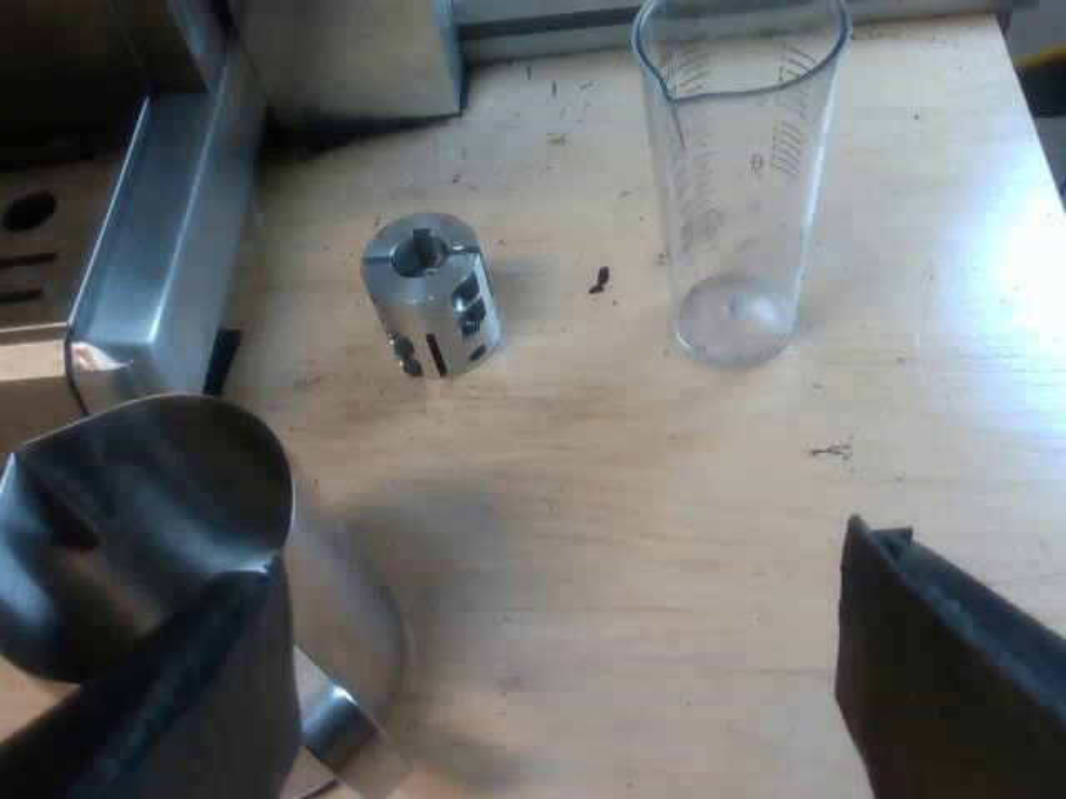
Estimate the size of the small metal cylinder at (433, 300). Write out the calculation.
Actual span ≈ 5.6 cm
Opposite edges: (406, 217), (458, 373)
Apparent span = √((458 − 406)² + (373 − 217)²) = 164 px
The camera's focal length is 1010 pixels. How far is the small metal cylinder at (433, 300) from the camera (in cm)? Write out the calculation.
Distance from the camera = focal length × actual span ÷ apparent span = 1010 × 5.6 ÷ 164 = 34.5 cm
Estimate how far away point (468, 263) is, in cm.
33.3
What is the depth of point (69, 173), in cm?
35.6
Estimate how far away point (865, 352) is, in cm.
34.2
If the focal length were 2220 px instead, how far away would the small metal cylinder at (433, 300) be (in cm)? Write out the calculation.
Distance from the camera = focal length × actual span ÷ apparent span = 2220 × 5.6 ÷ 164 = 75.8 cm
